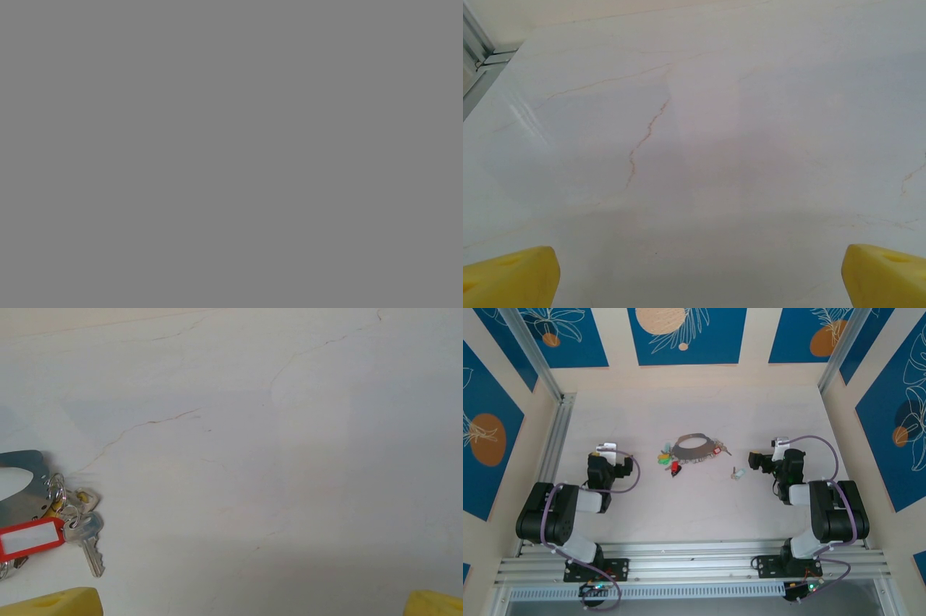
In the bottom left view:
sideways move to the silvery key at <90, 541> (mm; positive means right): -108
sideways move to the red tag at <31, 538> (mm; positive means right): -146
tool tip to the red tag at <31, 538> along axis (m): 0.096
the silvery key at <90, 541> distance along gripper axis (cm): 9.8
